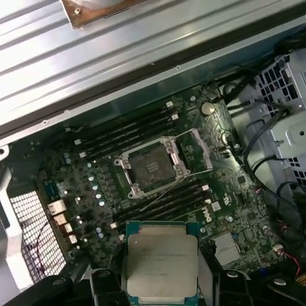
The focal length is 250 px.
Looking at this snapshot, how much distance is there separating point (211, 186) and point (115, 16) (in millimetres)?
315

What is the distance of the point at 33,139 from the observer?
306 millimetres

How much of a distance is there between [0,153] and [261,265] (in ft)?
1.299

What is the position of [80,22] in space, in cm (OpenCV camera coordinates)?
(-11.7, -20.9, 40.1)

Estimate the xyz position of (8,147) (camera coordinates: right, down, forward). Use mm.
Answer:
(-139, -6, 238)

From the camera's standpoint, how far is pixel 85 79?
40.9cm

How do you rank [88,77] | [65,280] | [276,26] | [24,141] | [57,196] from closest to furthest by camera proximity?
[65,280]
[276,26]
[24,141]
[57,196]
[88,77]

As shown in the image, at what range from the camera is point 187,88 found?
393 mm

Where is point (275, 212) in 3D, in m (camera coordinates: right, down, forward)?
(0.194, 0.094, 0.400)

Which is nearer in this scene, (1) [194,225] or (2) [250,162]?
(1) [194,225]

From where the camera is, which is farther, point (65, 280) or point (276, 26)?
point (276, 26)

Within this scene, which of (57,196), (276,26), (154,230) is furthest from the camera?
(57,196)

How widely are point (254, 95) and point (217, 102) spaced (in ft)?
0.233

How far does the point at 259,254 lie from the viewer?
39.6 cm

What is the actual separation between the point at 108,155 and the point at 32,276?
193 millimetres

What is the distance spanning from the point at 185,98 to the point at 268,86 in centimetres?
12.4

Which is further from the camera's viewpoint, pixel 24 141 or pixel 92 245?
pixel 92 245

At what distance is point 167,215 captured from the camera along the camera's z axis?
0.392m

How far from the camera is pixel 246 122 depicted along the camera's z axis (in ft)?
1.355

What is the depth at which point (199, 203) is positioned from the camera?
39.0 cm

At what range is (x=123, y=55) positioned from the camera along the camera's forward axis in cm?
41.2

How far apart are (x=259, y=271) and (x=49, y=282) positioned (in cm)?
38.4

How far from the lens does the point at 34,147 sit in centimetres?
32.9
